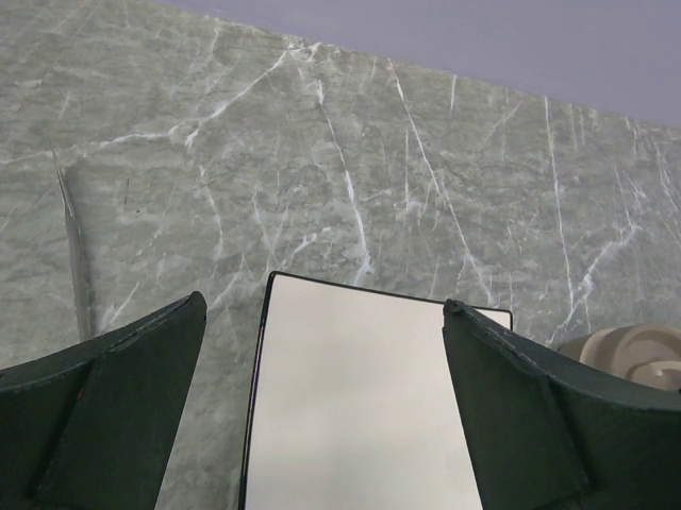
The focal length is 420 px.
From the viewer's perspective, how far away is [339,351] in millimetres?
304

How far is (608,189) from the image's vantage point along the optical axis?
532 mm

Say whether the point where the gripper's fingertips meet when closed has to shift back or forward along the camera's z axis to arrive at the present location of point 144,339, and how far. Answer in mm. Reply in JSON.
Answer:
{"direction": "back", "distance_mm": 45}

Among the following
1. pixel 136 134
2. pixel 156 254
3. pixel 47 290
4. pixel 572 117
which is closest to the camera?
pixel 47 290

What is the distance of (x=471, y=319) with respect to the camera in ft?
0.391

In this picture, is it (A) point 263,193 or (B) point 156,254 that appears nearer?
(B) point 156,254

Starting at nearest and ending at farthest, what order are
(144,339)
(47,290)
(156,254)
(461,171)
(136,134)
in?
(144,339)
(47,290)
(156,254)
(136,134)
(461,171)

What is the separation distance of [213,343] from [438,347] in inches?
6.87

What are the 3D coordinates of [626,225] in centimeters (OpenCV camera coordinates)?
(35.9, -4.0, 51.5)

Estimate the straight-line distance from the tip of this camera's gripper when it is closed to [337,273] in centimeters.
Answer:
19.8

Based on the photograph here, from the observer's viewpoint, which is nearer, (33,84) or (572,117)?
(33,84)

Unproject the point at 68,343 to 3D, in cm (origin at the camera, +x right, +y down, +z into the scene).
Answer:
(-17.0, 5.4, 26.0)

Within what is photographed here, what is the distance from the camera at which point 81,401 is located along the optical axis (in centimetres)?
7.9

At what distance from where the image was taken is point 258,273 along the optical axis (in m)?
0.322

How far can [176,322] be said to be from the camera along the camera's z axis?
0.124 meters

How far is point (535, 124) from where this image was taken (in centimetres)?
53.1

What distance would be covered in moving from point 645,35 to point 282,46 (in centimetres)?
43.3

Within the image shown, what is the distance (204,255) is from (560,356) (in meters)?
0.268

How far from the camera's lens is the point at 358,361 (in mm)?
307

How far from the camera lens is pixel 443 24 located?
1.487 ft

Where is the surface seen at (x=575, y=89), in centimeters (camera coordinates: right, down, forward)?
(32.4, -23.1, 56.6)

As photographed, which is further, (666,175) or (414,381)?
(666,175)

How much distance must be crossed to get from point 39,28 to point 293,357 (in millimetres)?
340

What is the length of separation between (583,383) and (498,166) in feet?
1.435

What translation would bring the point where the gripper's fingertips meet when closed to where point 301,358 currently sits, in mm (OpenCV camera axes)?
(-20, 53, 141)

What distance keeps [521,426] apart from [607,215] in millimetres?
523

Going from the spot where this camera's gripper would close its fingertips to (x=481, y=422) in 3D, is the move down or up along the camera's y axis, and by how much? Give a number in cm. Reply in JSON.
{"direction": "down", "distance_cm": 2.5}
